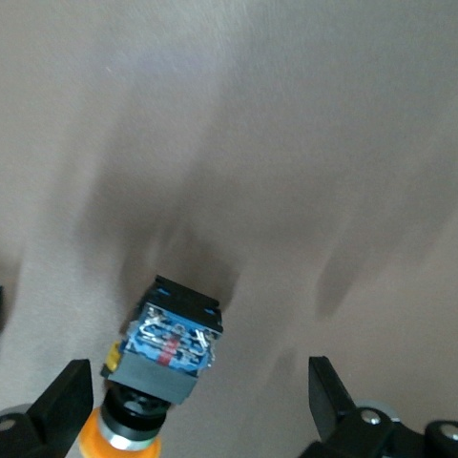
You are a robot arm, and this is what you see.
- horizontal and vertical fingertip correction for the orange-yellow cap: 48 millimetres to the left; 31 millimetres down
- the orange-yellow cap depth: 157 millimetres
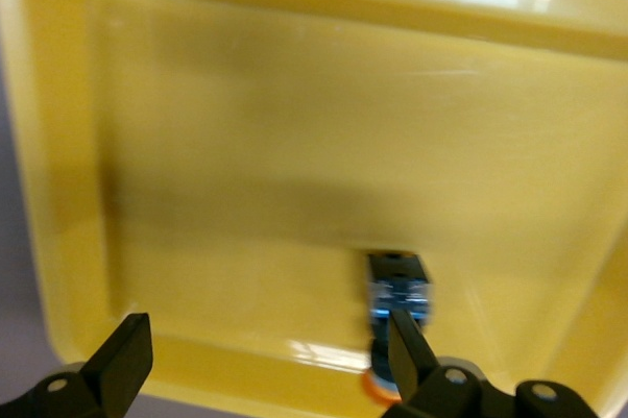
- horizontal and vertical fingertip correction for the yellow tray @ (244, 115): 15 millimetres to the left; 83 millimetres up
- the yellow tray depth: 207 millimetres
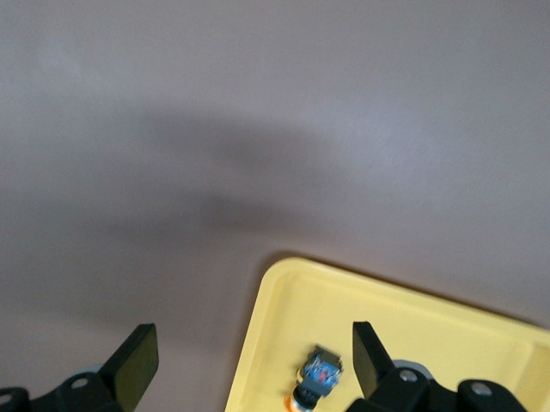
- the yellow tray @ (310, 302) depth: 377 millimetres
